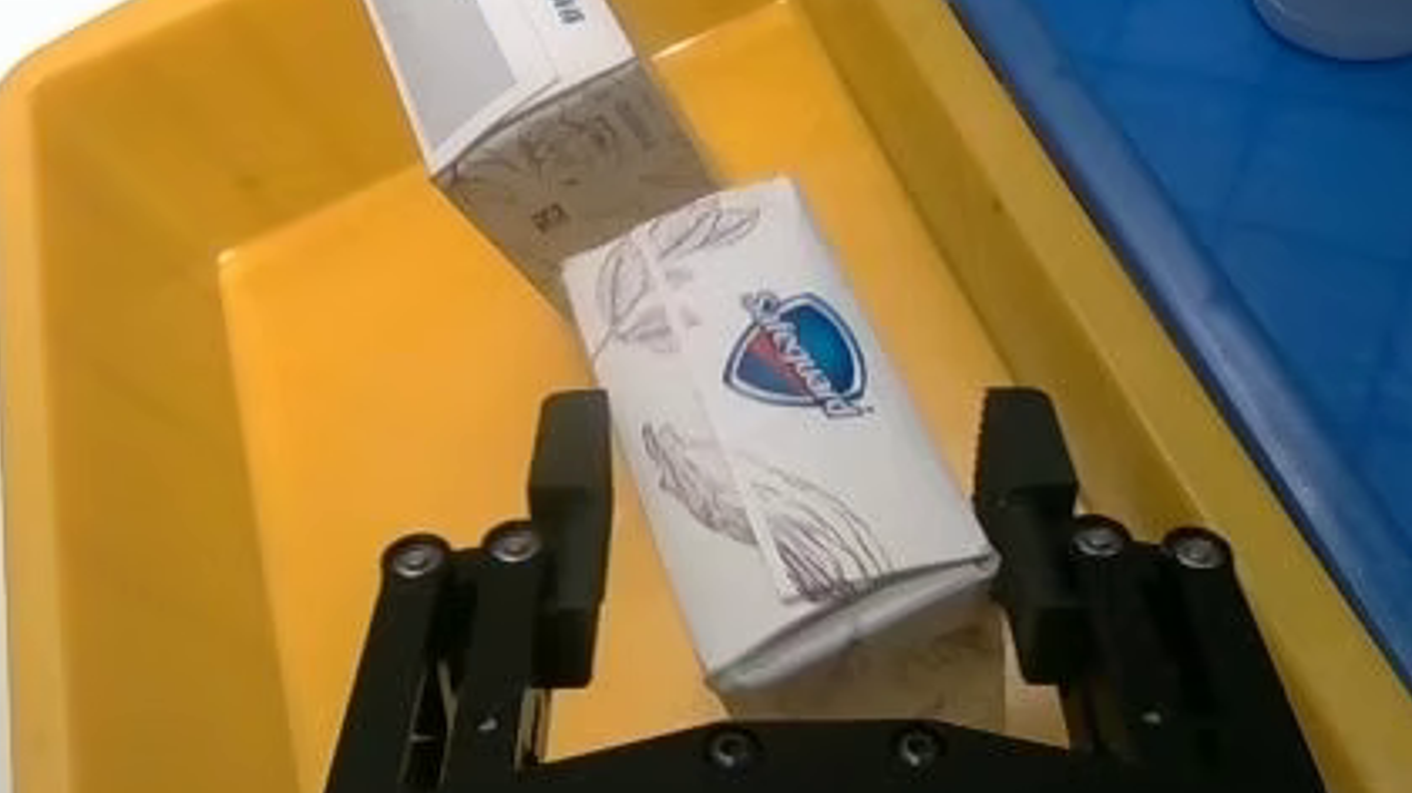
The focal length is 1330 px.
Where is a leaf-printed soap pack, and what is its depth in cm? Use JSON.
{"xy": [808, 515], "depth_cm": 14.8}
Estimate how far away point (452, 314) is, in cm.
30.4
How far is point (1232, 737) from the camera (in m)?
0.126
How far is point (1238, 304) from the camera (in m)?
0.185
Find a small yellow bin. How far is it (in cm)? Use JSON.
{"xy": [270, 364], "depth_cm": 30.9}
